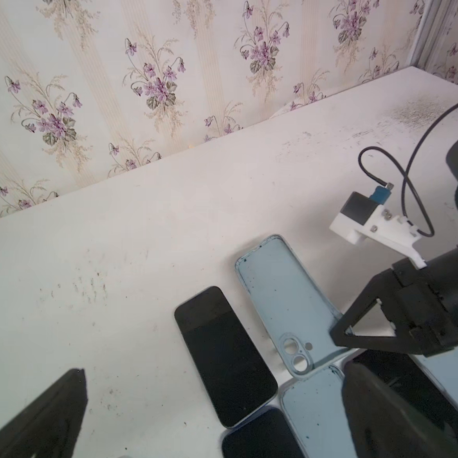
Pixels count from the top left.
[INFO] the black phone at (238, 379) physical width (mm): 70
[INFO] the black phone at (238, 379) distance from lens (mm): 297
